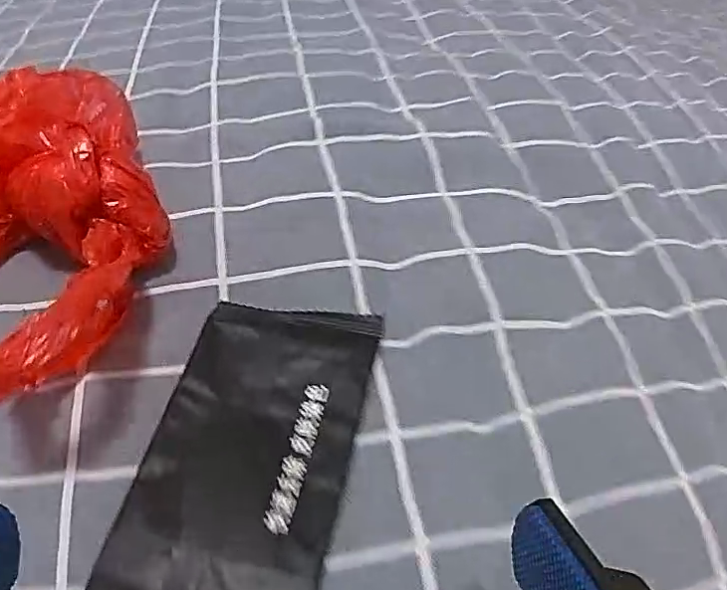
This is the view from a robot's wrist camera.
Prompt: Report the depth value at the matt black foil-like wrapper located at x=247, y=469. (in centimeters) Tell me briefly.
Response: Approximately 17 cm.

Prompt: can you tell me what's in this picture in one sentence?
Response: a crumpled red plastic bag and a flat black packet with pale writing are lying on a grey cloth with white checked lines, with blue gripper tips at the bottom edge.

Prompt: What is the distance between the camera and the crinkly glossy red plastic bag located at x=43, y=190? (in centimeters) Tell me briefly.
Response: 20 cm.

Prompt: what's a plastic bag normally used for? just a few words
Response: carrying or holding things

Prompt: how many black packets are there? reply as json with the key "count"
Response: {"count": 1}

